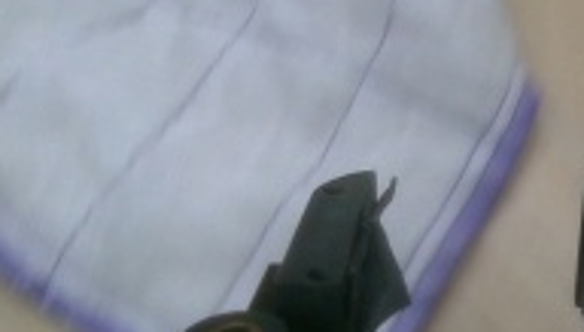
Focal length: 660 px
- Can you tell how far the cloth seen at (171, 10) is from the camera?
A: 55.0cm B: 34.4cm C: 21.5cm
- C
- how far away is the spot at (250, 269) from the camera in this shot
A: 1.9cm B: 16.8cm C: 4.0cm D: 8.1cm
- B
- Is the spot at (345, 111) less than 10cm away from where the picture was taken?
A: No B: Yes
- A
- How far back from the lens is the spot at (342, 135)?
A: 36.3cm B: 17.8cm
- B
